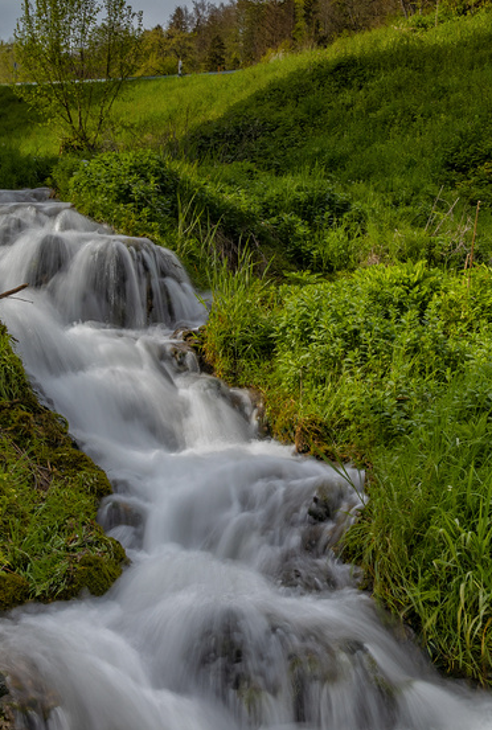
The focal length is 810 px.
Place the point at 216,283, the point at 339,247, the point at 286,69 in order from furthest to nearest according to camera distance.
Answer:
the point at 286,69, the point at 339,247, the point at 216,283

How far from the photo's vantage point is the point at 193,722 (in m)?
4.51

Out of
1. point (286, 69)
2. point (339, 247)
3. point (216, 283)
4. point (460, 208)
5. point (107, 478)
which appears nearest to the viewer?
point (107, 478)

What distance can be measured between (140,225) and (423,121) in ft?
29.8

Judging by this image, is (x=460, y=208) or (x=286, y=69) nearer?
(x=460, y=208)

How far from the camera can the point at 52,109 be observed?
1702cm

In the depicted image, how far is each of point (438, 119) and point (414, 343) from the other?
458 inches

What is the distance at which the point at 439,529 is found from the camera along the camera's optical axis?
5211 mm

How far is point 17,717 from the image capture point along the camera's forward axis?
12.6 feet

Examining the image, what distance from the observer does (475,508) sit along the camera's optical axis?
17.4ft

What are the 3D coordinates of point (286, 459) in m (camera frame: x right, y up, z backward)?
(0.36, -0.84, -7.18)

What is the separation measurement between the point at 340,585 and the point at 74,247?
264 inches

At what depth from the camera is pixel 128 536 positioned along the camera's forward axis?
615 cm

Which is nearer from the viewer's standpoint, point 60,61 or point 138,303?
point 138,303

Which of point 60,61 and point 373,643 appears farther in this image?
point 60,61

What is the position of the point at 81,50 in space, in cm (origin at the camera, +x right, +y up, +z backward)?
(-341, 655, -1704)

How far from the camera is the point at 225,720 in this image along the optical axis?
4.59m

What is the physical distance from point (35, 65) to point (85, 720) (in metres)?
15.1

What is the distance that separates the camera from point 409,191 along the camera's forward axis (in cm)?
1511

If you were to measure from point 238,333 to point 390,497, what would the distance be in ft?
11.9

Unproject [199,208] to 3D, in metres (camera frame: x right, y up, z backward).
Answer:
(-0.71, 2.39, -12.39)

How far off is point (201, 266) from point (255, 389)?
3.45m

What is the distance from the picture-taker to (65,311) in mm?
10085
